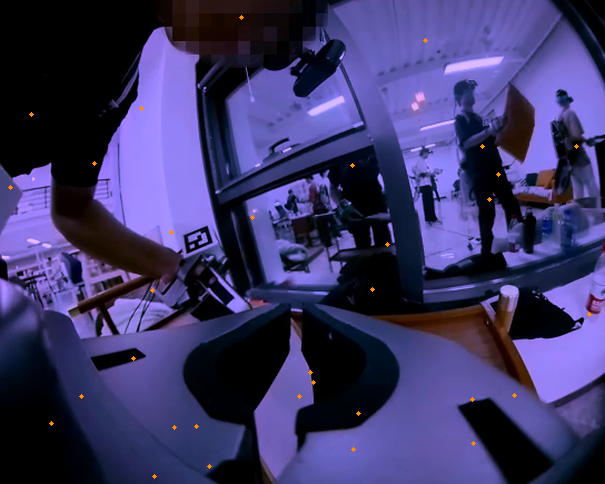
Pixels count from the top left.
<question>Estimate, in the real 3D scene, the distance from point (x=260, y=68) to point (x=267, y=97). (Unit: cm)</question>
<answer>22.6</answer>
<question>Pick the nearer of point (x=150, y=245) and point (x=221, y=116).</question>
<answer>point (x=150, y=245)</answer>
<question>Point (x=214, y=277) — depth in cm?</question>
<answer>26.1</answer>
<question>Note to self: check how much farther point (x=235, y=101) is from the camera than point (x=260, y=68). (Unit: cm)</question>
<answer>17.4</answer>
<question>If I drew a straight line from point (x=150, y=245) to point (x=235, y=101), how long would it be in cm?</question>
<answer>115.6</answer>
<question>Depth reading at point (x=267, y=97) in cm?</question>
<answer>76.1</answer>
